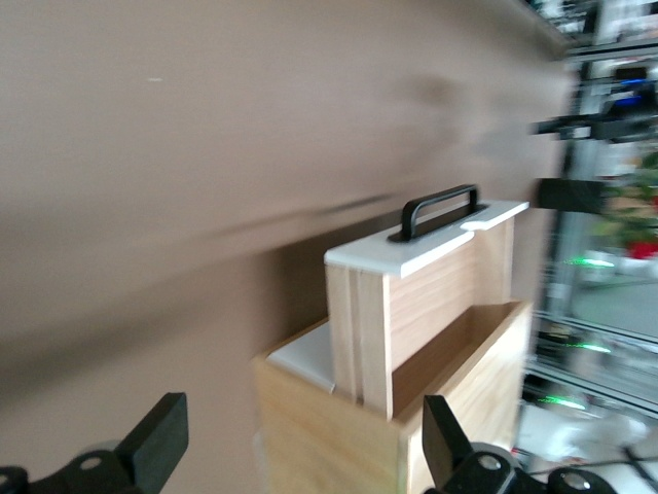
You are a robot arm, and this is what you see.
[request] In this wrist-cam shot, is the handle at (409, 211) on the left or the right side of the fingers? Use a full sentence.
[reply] Relative to the gripper, the handle at (409, 211) is on the right.
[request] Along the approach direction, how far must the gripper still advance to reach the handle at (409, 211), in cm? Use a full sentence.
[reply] Along where the gripper points, the separation between its tips and the handle at (409, 211) is 22.9cm.
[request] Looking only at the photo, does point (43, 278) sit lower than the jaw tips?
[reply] No.
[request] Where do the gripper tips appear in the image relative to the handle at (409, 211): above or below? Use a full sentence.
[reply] In the image, the gripper tips are below the handle at (409, 211).
